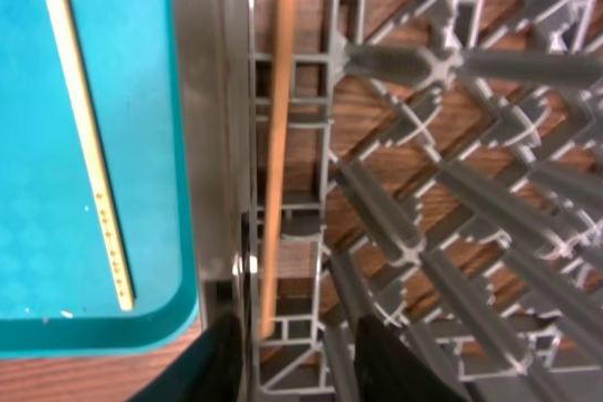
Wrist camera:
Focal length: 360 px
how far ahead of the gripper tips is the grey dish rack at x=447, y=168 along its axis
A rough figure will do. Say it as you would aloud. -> ten centimetres
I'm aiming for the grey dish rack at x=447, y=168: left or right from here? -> right
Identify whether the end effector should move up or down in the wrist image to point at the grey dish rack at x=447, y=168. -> up
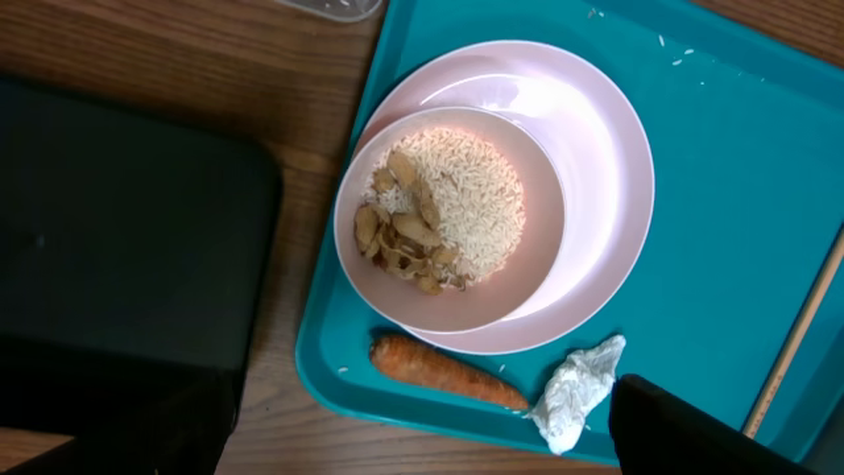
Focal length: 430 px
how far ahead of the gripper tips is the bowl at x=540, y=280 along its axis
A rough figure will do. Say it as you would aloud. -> thirteen centimetres
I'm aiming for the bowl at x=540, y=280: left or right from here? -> right
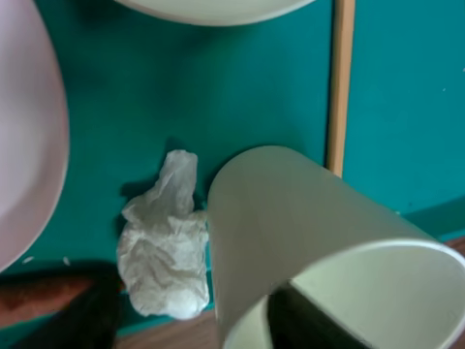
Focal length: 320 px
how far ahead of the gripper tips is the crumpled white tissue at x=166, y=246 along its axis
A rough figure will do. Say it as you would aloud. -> five centimetres
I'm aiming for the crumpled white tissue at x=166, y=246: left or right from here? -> left
